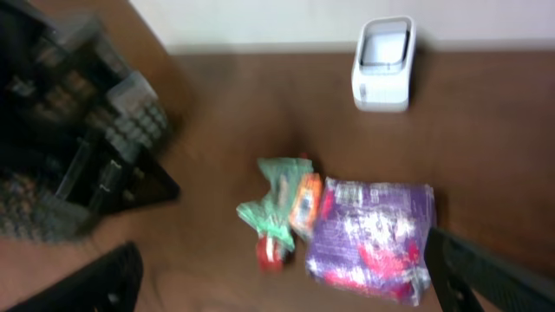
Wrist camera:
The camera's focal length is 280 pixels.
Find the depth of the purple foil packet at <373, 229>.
Approximately 301 millimeters
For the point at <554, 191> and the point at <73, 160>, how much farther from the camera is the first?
Approximately 79 millimeters
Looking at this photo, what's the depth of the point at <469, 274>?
Approximately 72 millimeters
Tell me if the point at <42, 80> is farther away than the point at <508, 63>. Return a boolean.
False
